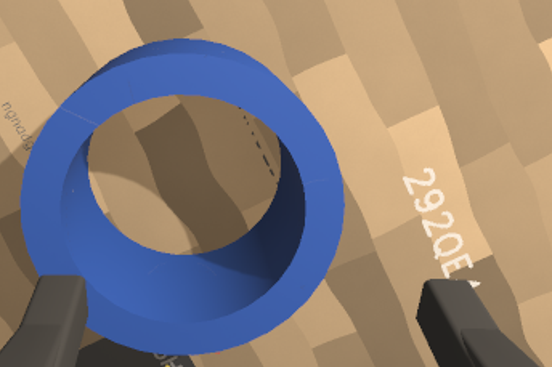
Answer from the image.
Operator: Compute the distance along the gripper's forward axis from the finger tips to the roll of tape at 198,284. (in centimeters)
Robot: Around 8.2 centimeters.
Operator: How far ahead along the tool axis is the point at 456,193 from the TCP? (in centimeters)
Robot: Around 11.3 centimeters.
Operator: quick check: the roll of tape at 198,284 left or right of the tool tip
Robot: Left.
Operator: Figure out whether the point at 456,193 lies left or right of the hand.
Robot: Right.
